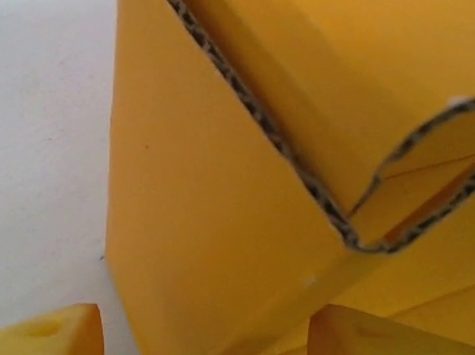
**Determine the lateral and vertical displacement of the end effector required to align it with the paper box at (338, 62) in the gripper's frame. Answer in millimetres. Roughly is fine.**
right 12 mm / up 56 mm

